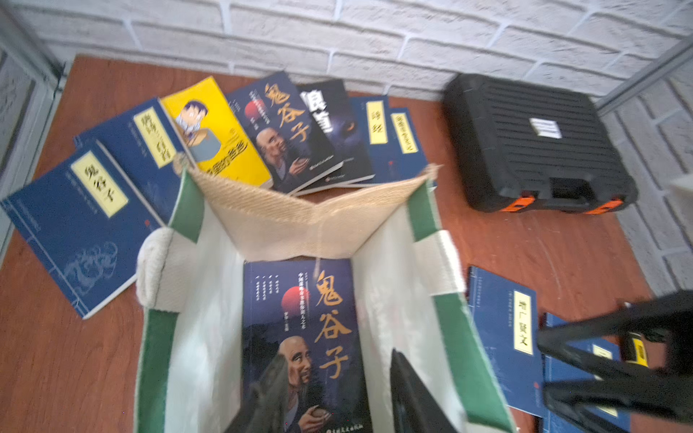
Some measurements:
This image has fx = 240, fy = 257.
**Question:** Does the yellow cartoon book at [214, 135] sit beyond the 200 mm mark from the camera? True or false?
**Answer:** true

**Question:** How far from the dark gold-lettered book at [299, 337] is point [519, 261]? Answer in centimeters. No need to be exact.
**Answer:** Best guess: 43 cm.

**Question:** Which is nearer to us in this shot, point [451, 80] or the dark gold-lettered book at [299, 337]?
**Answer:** The dark gold-lettered book at [299, 337], by the look of it.

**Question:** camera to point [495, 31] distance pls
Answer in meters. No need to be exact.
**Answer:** Somewhere near 0.44 m.

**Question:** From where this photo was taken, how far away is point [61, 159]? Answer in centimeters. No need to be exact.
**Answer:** Around 36 cm.

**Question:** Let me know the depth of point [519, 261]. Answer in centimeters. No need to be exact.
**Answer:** That's 47 cm.

